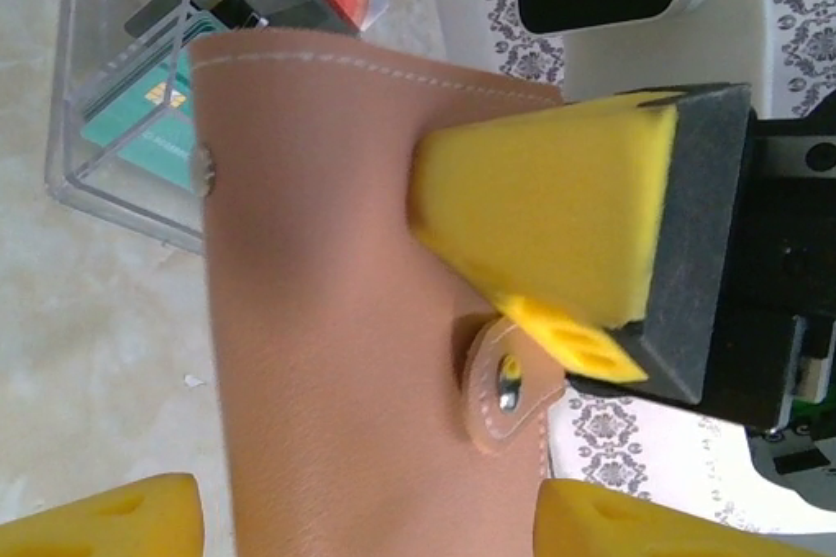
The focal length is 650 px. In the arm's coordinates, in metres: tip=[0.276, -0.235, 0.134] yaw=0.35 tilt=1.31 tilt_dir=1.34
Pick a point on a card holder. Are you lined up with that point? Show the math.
Card holder: pixel (341, 366)
Going straight down, the gripper lands at: (368, 509)
Offset right in the picture: about -0.017 m
Offset up in the picture: about 0.016 m
Picture right, in the arm's axes = (cos(yaw), sin(yaw)) = (cos(0.35), sin(0.35)) = (0.939, 0.343)
Picture up, in the arm's axes = (-sin(yaw), cos(yaw)) = (-0.343, 0.939)
Move = offset right * picture right + offset up * picture up = -0.017 * (0.939, 0.343) + 0.016 * (-0.343, 0.939) = (-0.021, 0.009) m
New position = tip + move = (0.276, -0.235) + (-0.021, 0.009) = (0.255, -0.226) m
Length of the move = sqrt((-0.021)^2 + 0.009^2) = 0.023 m
Lined up (within 0.02 m)? 0.023 >= 0.02, so no
